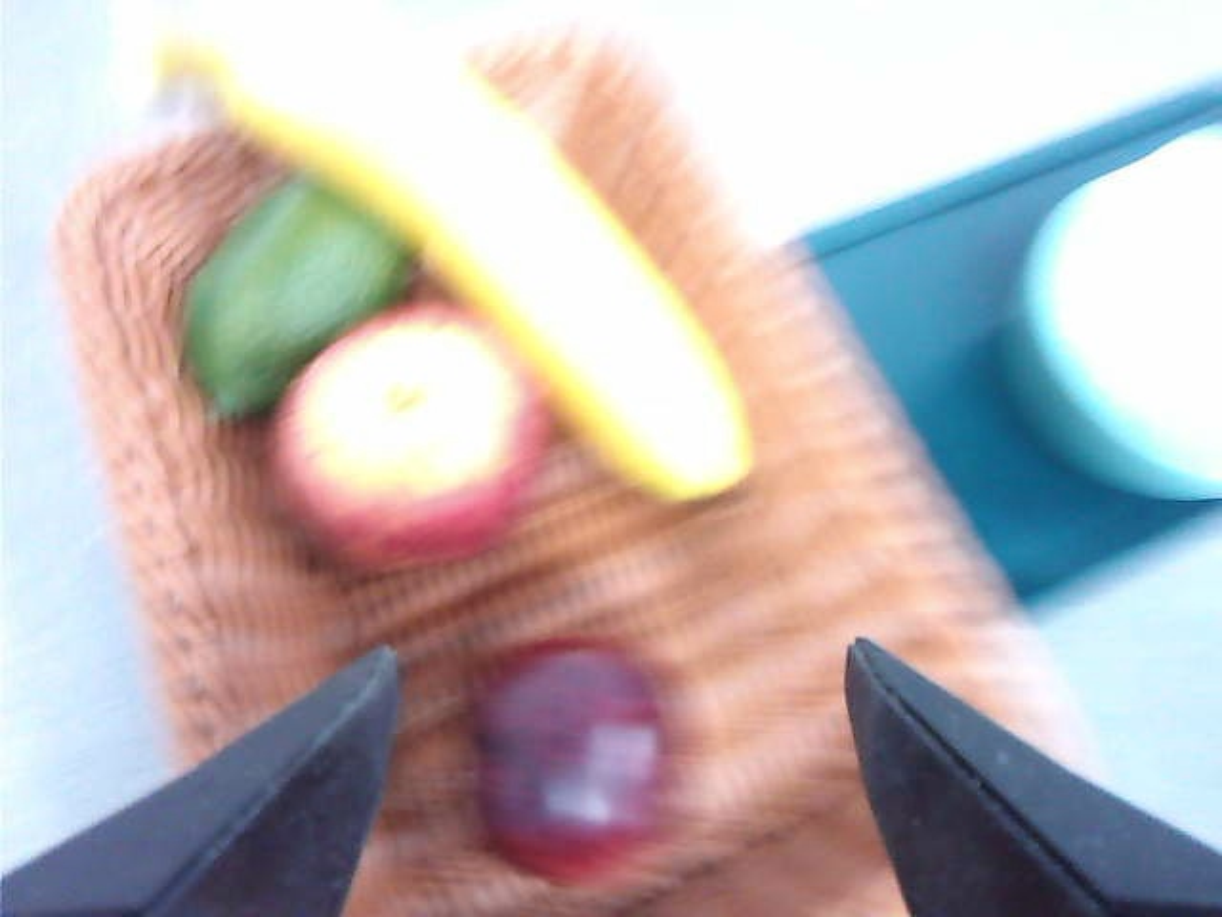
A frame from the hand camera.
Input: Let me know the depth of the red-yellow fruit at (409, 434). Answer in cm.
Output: 22.6 cm
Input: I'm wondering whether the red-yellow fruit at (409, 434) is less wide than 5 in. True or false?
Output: true
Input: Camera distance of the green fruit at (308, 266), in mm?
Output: 260 mm
